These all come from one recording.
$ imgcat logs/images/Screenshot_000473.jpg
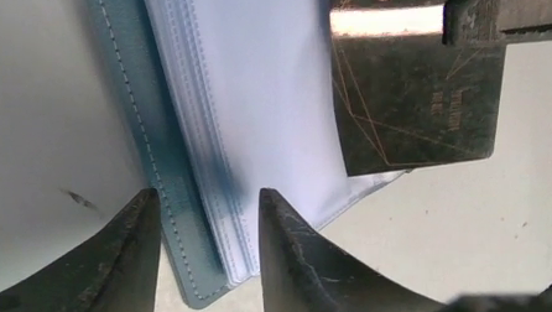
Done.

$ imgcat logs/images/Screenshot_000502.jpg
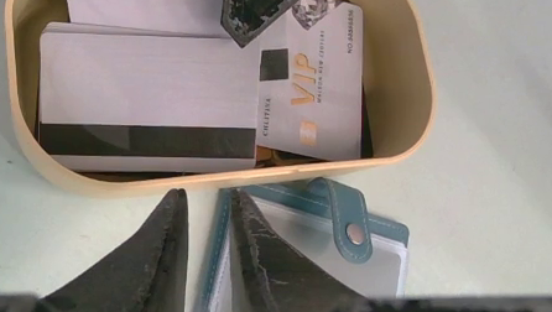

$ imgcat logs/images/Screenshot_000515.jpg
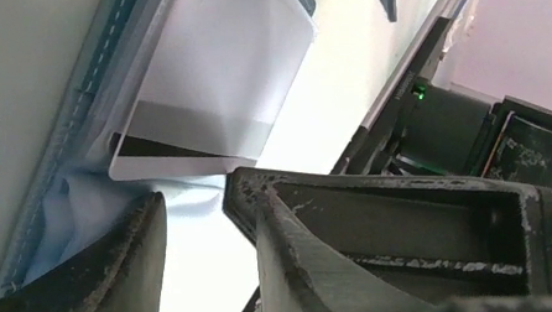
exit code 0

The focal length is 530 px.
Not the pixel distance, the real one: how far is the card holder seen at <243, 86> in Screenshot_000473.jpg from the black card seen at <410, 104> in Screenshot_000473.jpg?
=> 59 millimeters.
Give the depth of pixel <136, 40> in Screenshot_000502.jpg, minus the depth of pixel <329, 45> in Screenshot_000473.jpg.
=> 37 millimeters.
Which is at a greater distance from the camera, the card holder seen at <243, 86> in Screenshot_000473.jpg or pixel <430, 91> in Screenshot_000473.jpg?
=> Pixel <430, 91> in Screenshot_000473.jpg.
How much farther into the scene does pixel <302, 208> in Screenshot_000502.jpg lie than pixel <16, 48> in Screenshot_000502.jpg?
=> 62 millimeters.
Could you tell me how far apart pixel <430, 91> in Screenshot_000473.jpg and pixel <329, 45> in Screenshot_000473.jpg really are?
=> 36 millimeters.
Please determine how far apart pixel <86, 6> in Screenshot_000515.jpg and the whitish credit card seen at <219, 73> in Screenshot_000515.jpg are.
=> 47 millimeters.
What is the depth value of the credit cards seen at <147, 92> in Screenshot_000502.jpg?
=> 206 millimeters.
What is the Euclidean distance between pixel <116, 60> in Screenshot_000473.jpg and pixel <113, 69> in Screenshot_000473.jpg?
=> 3 millimeters.
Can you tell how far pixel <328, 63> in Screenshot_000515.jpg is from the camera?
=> 252 millimeters.
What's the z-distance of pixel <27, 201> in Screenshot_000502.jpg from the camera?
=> 207 millimeters.
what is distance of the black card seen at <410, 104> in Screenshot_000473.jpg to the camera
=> 178 millimeters.
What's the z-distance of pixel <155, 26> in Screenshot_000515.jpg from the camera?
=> 107 millimeters.
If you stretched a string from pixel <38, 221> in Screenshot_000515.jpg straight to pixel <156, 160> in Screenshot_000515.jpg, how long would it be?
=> 32 millimeters.
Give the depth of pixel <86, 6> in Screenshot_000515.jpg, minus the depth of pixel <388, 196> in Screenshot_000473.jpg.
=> -123 millimeters.
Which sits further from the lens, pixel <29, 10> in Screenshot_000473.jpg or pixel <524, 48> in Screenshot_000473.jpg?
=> Pixel <524, 48> in Screenshot_000473.jpg.
